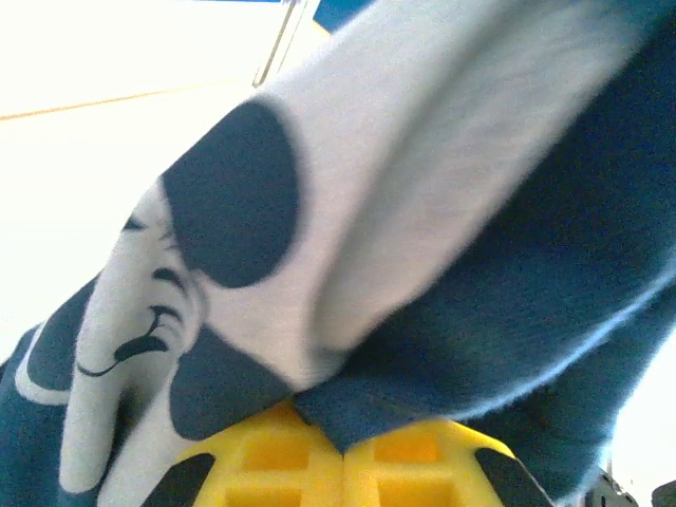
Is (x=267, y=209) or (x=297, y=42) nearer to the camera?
(x=267, y=209)

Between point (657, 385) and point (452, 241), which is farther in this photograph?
point (657, 385)

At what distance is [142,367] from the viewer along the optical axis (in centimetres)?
8.7

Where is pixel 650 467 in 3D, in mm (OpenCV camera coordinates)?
(433, 298, 573)

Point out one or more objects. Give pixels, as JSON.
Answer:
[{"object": "shirt", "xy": [549, 263]}]

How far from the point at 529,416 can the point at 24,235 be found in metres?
0.422

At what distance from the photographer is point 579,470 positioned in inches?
3.45

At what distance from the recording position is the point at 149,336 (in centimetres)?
8.4

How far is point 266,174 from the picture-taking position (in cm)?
6.5

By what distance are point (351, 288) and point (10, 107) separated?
52.1 cm

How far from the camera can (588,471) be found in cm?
8.8

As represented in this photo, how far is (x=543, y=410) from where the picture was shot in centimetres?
8.8

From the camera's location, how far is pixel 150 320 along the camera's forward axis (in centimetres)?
8.3

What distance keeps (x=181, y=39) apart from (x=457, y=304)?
1.970ft

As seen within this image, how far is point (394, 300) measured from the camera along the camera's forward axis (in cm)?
6.6

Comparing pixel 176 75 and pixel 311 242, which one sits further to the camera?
pixel 176 75

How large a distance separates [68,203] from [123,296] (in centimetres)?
39.5

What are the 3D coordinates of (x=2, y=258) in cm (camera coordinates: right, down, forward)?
(-27.9, 0.4, 34.1)
